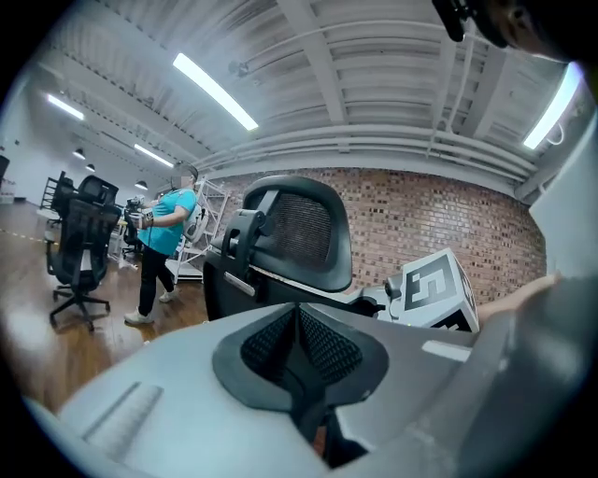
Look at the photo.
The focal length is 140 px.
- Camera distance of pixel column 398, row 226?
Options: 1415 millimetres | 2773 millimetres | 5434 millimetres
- 1415 millimetres
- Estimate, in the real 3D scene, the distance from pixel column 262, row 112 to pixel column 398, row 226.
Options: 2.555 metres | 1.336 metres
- 2.555 metres
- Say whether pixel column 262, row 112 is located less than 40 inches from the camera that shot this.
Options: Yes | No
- No
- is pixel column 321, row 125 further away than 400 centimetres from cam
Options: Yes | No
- No
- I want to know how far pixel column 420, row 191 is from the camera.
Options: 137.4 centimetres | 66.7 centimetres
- 137.4 centimetres
